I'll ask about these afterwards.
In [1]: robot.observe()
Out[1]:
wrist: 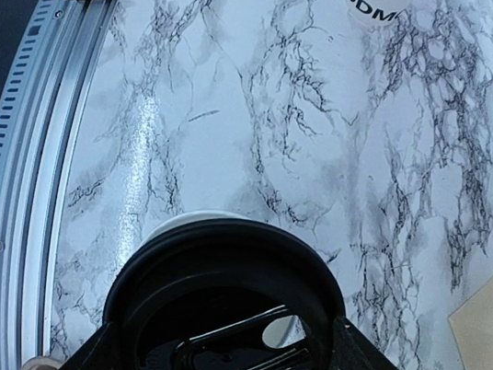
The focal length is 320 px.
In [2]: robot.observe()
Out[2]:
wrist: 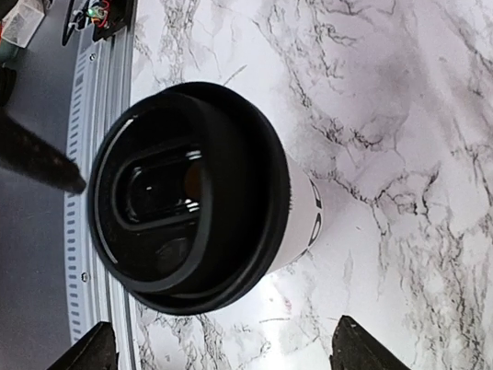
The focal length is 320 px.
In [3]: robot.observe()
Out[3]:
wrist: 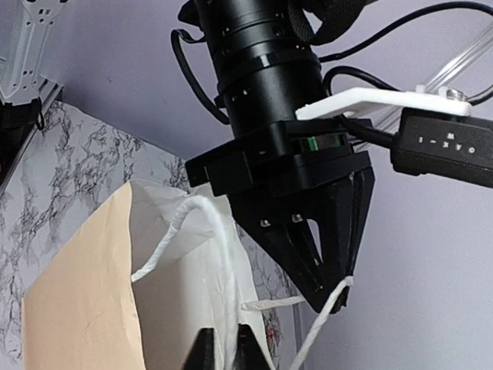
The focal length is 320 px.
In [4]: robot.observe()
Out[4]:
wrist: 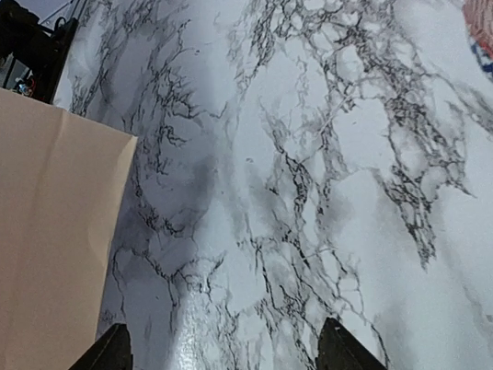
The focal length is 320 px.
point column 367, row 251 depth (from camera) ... 18.5 centimeters
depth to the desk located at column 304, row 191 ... 21.3 centimeters
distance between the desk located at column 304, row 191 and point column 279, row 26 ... 16.9 centimeters
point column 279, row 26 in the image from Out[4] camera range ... 27.9 centimeters
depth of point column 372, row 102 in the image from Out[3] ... 12.6 centimeters
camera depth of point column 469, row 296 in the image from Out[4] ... 15.2 centimeters
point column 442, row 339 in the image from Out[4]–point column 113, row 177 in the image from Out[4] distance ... 22.4 centimeters
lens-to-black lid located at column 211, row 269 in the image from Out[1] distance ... 8.5 centimeters
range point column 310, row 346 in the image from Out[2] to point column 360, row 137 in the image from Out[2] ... 13.7 centimeters
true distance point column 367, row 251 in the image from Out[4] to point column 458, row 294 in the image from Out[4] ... 6.6 centimeters
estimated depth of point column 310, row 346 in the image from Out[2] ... 18.6 centimeters
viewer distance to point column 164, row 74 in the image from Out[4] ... 30.8 centimeters
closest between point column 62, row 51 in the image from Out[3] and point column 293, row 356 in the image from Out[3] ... point column 62, row 51 in the image from Out[3]
